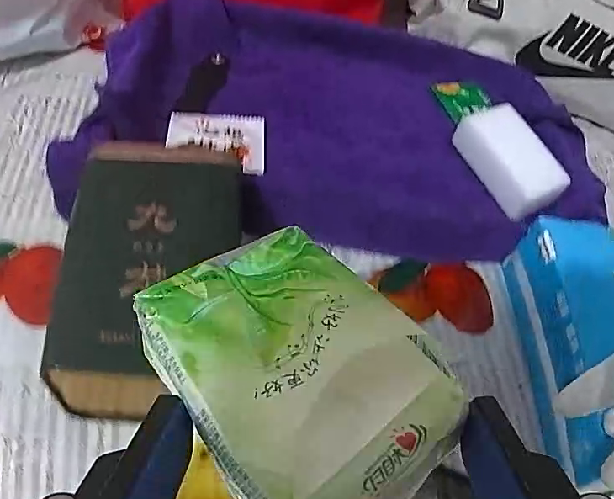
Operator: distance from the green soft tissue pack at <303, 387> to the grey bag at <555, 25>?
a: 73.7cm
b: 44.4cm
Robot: b
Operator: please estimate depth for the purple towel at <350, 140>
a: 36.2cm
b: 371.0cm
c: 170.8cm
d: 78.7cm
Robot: a
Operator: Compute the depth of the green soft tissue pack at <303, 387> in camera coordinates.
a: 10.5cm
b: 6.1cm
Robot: a
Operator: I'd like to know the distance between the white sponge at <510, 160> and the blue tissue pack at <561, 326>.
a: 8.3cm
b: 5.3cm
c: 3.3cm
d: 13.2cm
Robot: d
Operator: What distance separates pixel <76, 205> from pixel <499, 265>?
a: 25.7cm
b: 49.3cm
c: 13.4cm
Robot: a
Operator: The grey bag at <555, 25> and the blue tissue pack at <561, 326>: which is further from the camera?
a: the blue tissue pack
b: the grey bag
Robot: b
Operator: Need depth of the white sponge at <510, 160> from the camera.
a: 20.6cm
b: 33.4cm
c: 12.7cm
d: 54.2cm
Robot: b
